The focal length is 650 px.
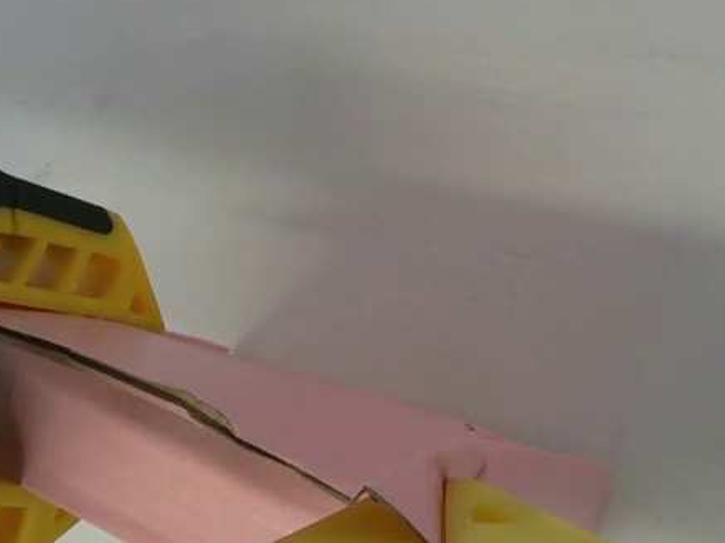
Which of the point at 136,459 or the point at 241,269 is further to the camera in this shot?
the point at 241,269

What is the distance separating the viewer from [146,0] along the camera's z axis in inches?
14.74

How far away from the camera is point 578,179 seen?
22.1cm

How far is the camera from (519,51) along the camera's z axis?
0.818 feet

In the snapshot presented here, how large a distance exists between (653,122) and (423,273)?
0.097 m

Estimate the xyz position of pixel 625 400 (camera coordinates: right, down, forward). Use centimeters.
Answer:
(8.1, 4.0, 19.1)

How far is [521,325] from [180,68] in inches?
8.98

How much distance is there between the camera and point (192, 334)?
27.6cm

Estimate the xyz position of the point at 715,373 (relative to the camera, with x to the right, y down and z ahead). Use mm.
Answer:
(105, 31, 182)

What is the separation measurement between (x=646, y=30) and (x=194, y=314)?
0.695 ft

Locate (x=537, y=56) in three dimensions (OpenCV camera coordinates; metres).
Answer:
(0.068, -0.084, 0.245)

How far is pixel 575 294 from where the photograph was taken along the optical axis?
20.9 cm

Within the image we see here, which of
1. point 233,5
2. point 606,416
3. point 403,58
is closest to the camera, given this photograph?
point 606,416

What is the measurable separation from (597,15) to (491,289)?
0.115 metres

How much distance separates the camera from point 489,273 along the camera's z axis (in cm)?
22.5

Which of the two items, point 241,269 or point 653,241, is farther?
point 241,269

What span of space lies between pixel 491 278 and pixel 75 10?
0.325 m

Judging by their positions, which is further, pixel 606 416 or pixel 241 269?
pixel 241 269

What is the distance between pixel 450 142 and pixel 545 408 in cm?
10.8

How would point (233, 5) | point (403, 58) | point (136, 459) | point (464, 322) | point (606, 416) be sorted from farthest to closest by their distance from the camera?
point (233, 5), point (403, 58), point (464, 322), point (606, 416), point (136, 459)

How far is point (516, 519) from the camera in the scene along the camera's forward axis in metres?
0.078

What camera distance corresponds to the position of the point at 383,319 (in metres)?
0.238

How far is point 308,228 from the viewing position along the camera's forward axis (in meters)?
0.267
